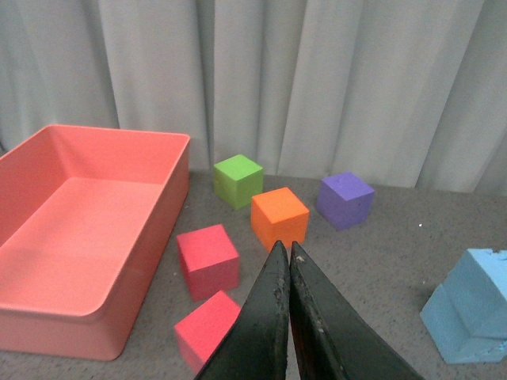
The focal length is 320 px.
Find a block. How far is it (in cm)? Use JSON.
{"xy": [238, 176], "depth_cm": 50.8}
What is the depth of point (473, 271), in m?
0.296
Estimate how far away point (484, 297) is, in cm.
28.3
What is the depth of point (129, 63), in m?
0.528
